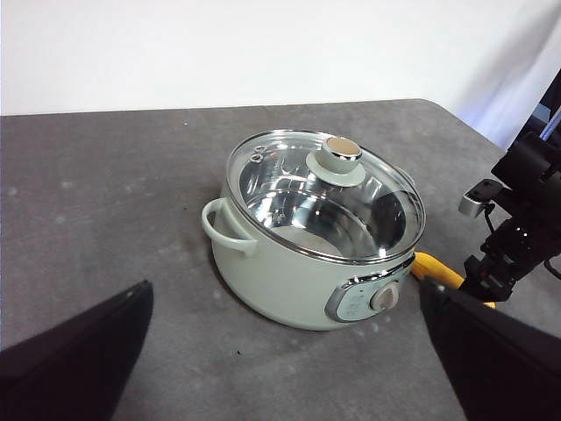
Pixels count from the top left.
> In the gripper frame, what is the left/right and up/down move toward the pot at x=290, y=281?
right 0.4cm and down 13.6cm
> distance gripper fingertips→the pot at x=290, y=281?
27.3cm
